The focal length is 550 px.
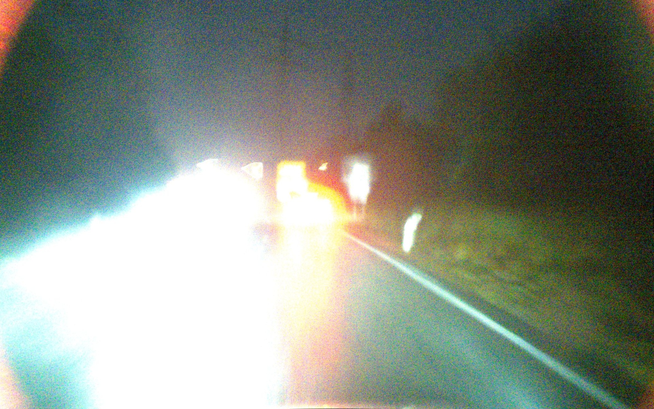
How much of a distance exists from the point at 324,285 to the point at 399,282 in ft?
4.91

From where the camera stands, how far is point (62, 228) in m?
21.9

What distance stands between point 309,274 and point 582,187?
32.0ft

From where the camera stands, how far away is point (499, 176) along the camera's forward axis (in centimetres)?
2170

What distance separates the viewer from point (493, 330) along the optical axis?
661cm

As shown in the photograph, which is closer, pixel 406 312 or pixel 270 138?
pixel 406 312

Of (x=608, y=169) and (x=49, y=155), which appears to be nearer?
(x=608, y=169)

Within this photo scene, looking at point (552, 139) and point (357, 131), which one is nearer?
point (552, 139)

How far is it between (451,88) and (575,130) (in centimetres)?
818

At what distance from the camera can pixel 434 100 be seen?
2595 centimetres

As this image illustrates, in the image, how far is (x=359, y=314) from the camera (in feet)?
24.3

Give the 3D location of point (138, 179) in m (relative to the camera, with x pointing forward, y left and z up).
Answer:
(37.17, 13.07, 1.40)

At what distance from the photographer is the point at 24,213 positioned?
20.3 metres

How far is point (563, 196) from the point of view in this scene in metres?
17.4

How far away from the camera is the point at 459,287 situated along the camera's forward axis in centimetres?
977

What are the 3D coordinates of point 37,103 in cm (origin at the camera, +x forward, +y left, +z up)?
(2373, 1273, 400)

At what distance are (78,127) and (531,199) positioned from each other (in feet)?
71.2

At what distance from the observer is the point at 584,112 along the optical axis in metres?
17.5

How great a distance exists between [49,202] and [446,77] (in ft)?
57.4

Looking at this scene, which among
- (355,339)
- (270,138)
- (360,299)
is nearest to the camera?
(355,339)

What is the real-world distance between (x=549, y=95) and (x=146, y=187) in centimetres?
2825

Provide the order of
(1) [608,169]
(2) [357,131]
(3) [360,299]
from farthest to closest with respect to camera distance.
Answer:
(2) [357,131] → (1) [608,169] → (3) [360,299]

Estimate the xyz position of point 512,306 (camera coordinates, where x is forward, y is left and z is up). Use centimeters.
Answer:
(812, -266, -148)
